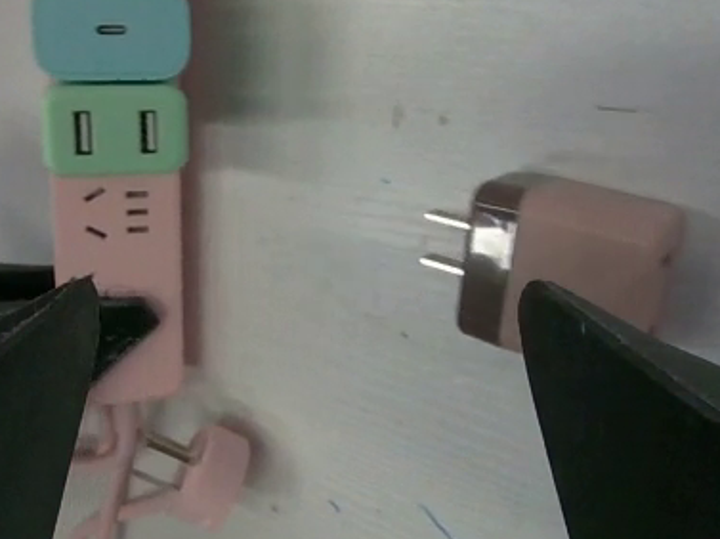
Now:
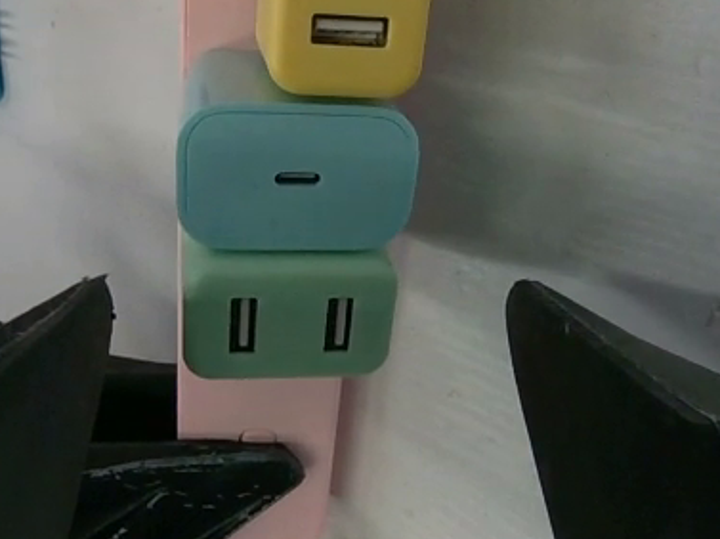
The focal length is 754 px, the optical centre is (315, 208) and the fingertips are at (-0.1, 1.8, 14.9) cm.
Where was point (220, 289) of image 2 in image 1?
[65, 104]
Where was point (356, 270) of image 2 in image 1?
[157, 91]
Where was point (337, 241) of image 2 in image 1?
[141, 70]
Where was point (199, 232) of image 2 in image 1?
[48, 67]
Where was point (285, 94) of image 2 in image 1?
out of view
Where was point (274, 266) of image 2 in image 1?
[100, 89]
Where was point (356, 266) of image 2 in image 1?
[156, 89]
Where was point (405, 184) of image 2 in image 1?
[183, 30]
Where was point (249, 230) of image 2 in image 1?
[82, 66]
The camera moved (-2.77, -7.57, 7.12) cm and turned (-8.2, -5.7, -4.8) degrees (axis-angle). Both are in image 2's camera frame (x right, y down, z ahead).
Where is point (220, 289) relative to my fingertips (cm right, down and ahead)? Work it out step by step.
Same point in image 1: (65, 104)
Lens distortion: small
Corrected for the turn = (65, 104) rotated by (8.2, 5.7, 4.8) degrees = (153, -22)
Parallax in y = -22 - 289 = -311 px
Pixels from centre = -22 - 208 = -230 px
Depth = (focal length * move down - pixels from centre * move ahead) / parallax = (754 * (-7.57) - (-230) * 7.12) / (-311) = (-5707.78 - (-1637.6)) / (-311) = -4070.18 / (-311) = 13.1 cm
Right of the camera = (x - centre x) * depth / focal length = (220 - 315) * 13.1 / 754 = -1.7 cm
Down from the camera = (y - centre y) * depth / focal length = (289 - 208) * 13.1 / 754 = 1.4 cm
Offset = (right, down, depth) - fingertips = (-1.7, 1.4, 13.1) - (-0.1, 1.8, 14.9) = (-1.6, -0.4, -1.8) cm
Would closing now pinch that exact spot? maybe
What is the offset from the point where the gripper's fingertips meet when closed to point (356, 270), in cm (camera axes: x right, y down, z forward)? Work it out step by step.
Same point in image 1: (157, 91)
Lens distortion: small
Corrected for the turn = (157, 91) rotated by (8.2, 5.7, 4.8) degrees = (245, -30)
Parallax in y = -30 - 270 = -300 px
Pixels from centre = -30 - 208 = -238 px
Depth = (focal length * move down - pixels from centre * move ahead) / parallax = (754 * (-7.57) - (-238) * 7.12) / (-300) = (-5707.78 - (-1694.56)) / (-300) = -4013.22 / (-300) = 13.4 cm
Right of the camera = (x - centre x) * depth / focal length = (356 - 315) * 13.4 / 754 = 0.7 cm
Down from the camera = (y - centre y) * depth / focal length = (270 - 208) * 13.4 / 754 = 1.1 cm
Offset = (right, down, depth) - fingertips = (0.7, 1.1, 13.4) - (-0.1, 1.8, 14.9) = (0.8, -0.7, -1.5) cm
Would closing now pinch that exact spot? maybe
